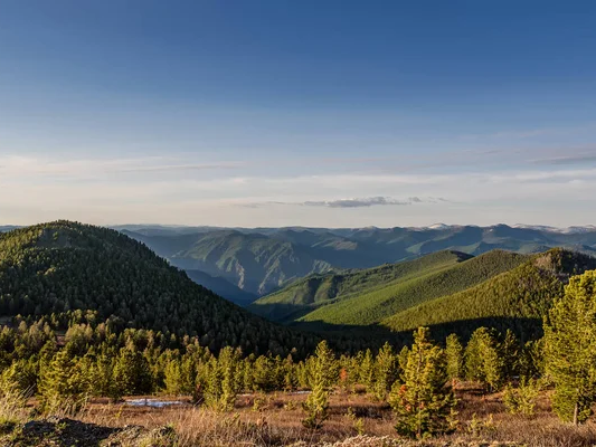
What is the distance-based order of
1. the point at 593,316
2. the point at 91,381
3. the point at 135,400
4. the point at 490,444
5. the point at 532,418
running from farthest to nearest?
1. the point at 135,400
2. the point at 91,381
3. the point at 532,418
4. the point at 593,316
5. the point at 490,444

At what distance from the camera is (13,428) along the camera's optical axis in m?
8.92

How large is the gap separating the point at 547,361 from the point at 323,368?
51045 mm

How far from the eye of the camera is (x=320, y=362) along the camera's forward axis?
72.6 metres

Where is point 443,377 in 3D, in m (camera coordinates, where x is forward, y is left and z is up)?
(34.78, -13.95, -14.71)

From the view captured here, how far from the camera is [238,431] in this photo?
10469mm

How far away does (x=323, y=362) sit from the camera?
7331 cm

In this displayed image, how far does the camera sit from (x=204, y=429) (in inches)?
386

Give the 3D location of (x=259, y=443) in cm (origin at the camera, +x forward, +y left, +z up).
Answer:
(987, 100, -587)

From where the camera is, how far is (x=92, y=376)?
188 ft

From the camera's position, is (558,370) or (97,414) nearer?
(97,414)

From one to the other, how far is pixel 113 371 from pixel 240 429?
249ft

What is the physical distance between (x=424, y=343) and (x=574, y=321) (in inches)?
490

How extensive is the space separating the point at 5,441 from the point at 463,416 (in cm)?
6136

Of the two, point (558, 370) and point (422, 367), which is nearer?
point (558, 370)

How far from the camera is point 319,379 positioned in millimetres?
49874

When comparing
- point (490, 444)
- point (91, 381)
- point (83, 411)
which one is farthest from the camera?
point (91, 381)

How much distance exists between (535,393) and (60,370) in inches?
2370

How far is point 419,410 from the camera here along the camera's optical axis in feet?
109

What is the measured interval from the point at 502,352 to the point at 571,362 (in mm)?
49368

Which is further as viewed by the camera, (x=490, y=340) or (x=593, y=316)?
(x=490, y=340)

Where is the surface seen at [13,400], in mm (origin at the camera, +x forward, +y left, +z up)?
(10583, 7944, -4964)

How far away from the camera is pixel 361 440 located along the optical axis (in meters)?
8.78
